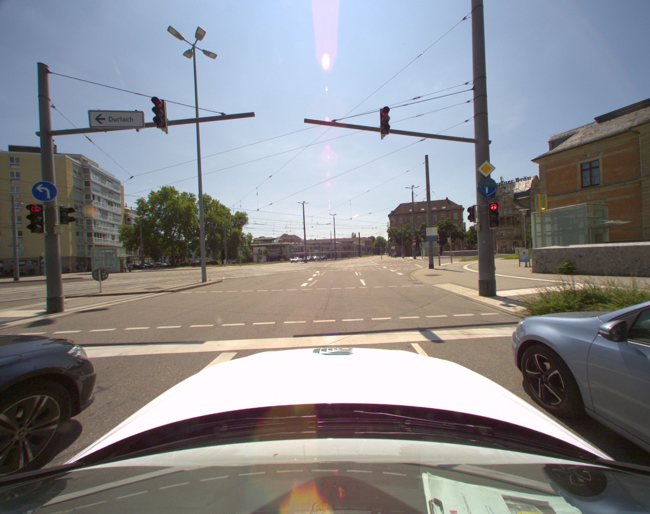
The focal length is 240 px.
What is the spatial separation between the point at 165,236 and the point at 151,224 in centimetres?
830

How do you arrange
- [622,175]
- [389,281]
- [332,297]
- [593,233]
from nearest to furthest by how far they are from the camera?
[332,297]
[389,281]
[593,233]
[622,175]

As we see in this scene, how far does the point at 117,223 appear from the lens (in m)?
61.7

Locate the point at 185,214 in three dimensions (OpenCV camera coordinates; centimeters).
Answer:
(-3358, -938, 5670)

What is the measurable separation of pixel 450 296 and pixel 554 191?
26.9 meters

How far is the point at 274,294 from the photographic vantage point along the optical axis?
10.2 m

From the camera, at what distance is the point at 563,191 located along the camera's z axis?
25051 mm

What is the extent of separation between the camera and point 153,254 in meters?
52.5

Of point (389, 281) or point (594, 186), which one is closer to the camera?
point (389, 281)

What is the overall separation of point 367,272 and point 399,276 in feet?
14.3

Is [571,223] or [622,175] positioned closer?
[571,223]

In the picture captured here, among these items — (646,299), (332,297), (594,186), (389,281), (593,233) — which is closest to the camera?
(646,299)

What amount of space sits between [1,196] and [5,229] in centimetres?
602

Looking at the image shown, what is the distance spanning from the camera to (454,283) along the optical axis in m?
12.1

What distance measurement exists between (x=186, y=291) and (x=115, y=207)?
69.4 m

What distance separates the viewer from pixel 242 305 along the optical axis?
7.92 m

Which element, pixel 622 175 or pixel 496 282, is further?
pixel 622 175

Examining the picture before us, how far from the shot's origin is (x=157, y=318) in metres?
6.24

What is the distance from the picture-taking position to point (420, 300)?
8.10 meters

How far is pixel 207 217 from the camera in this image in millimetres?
62656

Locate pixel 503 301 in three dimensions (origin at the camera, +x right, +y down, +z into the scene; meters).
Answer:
(5.25, 1.38, 7.35)

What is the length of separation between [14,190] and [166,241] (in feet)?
83.2

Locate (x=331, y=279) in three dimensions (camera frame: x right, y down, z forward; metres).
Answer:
(0.13, 1.55, 15.77)
